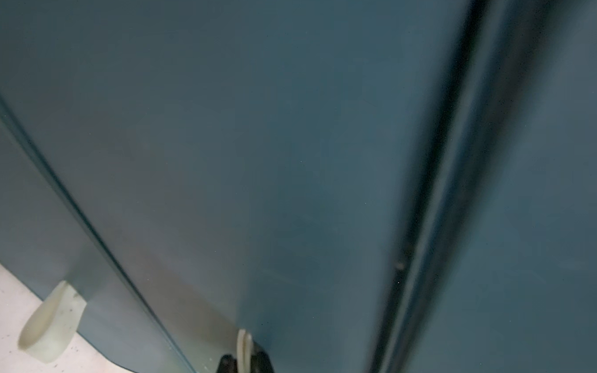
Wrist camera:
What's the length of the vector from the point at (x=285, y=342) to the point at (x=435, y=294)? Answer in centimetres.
4.4 centimeters.
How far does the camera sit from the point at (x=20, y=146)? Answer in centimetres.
5.4 centimeters.
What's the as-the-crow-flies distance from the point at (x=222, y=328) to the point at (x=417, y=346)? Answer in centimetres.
5.4 centimeters.
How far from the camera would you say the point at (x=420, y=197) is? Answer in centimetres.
4.8 centimeters.
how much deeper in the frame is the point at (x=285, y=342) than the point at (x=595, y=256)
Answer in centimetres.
3.5 centimeters.
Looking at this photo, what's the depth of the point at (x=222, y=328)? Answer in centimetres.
8.9 centimeters.
